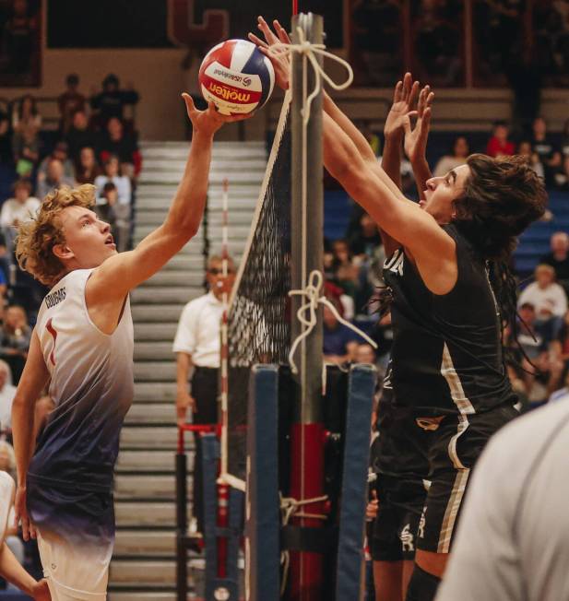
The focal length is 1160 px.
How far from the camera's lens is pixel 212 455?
310 inches

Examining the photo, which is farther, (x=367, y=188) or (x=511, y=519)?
(x=367, y=188)

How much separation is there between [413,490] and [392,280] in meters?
1.15

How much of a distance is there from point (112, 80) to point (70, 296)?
54.3 ft

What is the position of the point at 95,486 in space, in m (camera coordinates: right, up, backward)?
(-0.74, -0.73, -4.57)

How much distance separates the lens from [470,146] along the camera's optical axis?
20.5 meters

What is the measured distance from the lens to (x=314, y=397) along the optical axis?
3.71m

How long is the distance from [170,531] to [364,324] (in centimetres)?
384

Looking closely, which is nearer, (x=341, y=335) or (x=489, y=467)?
(x=489, y=467)

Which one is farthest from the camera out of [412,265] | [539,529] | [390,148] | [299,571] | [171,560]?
[171,560]

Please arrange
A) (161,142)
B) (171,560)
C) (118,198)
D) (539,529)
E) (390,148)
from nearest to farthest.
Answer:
(539,529)
(390,148)
(171,560)
(118,198)
(161,142)

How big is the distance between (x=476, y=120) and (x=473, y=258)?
18.9 m

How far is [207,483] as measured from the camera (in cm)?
778

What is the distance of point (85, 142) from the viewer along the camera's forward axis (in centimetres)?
1847

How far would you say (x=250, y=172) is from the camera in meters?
18.9

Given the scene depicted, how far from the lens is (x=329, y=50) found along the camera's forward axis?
73.5ft

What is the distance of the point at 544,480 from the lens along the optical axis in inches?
65.6

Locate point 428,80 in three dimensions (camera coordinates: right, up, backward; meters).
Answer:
(2.82, 4.31, -22.80)

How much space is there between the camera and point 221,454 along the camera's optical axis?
7.50 metres

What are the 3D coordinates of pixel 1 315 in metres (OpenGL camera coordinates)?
(-3.34, -0.18, -13.72)

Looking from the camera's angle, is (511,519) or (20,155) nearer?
(511,519)

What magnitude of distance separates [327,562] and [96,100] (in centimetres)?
1733

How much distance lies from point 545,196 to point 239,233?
12.4 metres
